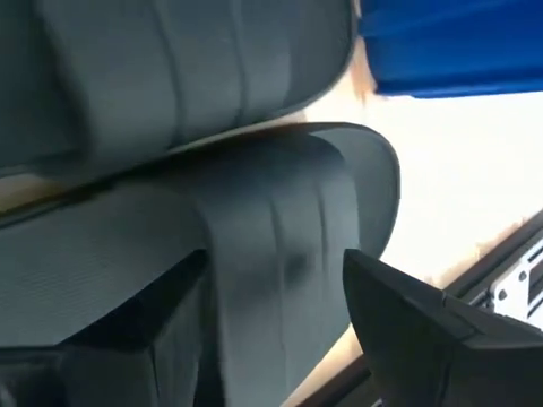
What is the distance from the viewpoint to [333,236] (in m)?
0.13

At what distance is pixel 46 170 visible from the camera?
0.11 m

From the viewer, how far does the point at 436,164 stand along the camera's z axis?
233 mm

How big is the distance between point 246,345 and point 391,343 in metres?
0.05

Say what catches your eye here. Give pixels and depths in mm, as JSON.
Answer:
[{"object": "black slide", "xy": [264, 249], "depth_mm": 112}]

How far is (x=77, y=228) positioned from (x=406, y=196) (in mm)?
177

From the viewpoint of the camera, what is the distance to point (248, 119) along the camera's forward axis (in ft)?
0.46

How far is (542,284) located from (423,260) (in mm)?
153

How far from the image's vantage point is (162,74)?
108 mm

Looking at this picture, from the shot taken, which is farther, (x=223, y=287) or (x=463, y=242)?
(x=463, y=242)

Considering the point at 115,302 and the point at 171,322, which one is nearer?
the point at 171,322

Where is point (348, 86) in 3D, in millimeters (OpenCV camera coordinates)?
(38, -57, 181)

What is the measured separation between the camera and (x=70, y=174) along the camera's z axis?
11.1 centimetres

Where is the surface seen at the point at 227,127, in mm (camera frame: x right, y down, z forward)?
(-16, -28, 135)

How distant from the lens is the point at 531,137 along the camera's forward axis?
0.990 feet

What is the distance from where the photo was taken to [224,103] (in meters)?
0.13

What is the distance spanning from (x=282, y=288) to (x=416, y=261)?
0.15m

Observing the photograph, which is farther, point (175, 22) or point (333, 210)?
point (333, 210)
